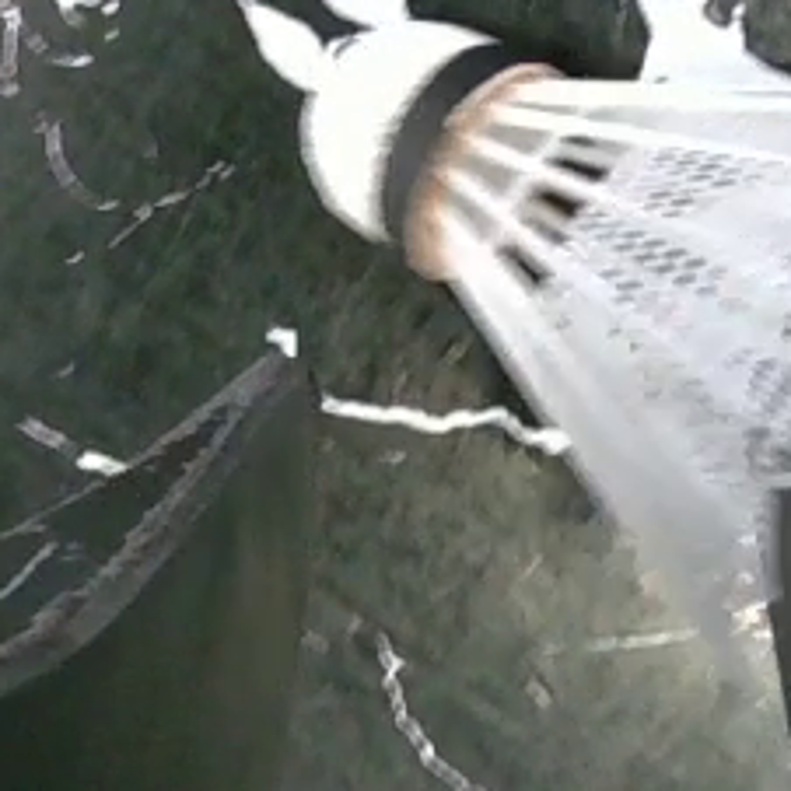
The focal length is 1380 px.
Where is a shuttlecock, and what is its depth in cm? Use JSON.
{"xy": [698, 267], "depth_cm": 16.1}
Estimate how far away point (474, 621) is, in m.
0.186
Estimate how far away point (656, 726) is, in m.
0.182
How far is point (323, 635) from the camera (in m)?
0.095
